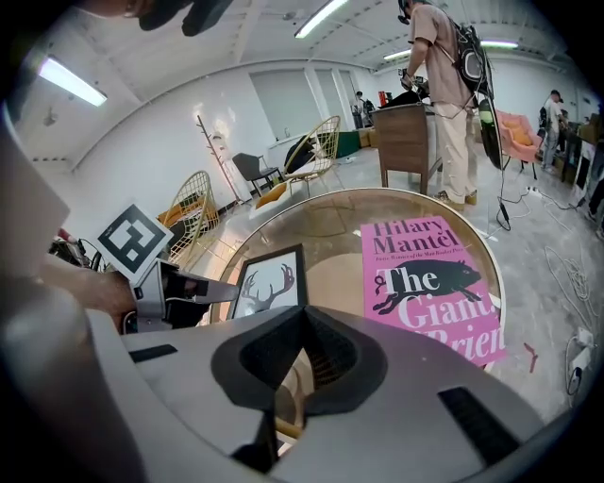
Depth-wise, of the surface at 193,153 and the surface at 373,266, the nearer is the surface at 373,266.
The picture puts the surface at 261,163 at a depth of 256 centimeters.
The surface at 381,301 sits 15 centimeters from the camera.
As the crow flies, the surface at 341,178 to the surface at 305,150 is 86 centimeters.
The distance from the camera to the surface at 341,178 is 193 centimeters.
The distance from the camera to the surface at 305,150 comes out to 221 centimeters.
